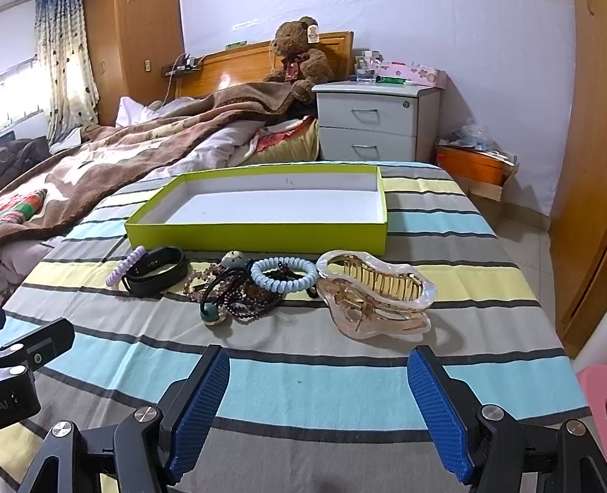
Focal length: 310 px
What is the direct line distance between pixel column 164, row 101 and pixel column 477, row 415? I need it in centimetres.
~253.7 cm
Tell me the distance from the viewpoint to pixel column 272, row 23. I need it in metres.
~1.526 m
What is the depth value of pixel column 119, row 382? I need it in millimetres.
~177 mm
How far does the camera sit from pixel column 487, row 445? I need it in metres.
~0.057 m
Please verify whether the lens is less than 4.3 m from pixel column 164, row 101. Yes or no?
yes
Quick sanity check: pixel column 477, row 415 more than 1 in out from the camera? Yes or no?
yes
